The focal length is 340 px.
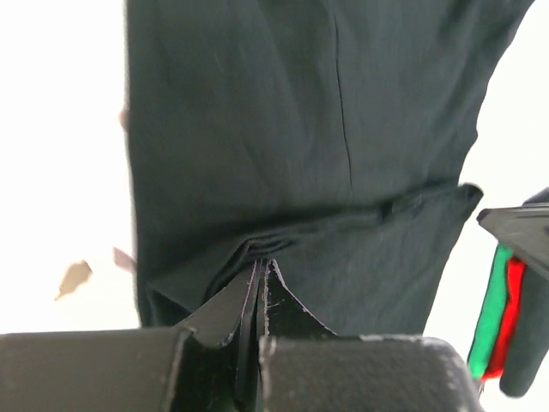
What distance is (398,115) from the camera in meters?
0.202

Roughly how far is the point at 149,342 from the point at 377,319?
0.266 meters

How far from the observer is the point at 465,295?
1.251ft

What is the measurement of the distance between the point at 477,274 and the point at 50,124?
41.9cm

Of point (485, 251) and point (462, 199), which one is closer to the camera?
point (462, 199)

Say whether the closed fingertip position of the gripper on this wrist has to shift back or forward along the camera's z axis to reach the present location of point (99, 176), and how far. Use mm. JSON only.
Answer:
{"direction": "back", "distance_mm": 24}

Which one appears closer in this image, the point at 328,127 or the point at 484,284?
the point at 328,127

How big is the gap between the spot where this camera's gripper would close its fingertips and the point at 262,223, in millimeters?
26

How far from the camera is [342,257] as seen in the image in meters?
0.213

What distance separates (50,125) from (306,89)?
104 mm

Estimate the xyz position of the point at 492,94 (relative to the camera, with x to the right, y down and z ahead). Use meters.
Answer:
(0.173, -0.092, 0.268)

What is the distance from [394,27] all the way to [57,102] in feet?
0.533

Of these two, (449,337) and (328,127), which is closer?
(328,127)

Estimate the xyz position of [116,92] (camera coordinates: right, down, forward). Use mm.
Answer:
(-58, -41, 117)

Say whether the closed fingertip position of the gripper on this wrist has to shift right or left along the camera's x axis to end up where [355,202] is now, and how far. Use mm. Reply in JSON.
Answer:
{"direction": "right", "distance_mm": 54}

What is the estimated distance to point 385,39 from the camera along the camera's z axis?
0.176 meters

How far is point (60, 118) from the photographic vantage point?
0.111 metres

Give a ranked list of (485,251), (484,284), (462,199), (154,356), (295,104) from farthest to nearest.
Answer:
(484,284)
(485,251)
(462,199)
(295,104)
(154,356)

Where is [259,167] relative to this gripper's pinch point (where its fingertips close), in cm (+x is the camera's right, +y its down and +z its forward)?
(-0.1, -4.3, 0.5)

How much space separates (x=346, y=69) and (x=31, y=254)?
157mm

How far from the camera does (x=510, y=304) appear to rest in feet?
1.295

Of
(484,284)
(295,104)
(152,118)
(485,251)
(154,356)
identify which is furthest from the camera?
(484,284)

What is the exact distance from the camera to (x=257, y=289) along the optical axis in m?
0.105

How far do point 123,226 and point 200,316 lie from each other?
2.76 inches

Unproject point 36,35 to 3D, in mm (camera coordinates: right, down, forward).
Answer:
(-74, -53, 101)

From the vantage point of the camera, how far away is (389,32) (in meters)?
0.176

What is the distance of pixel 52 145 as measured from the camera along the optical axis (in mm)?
113
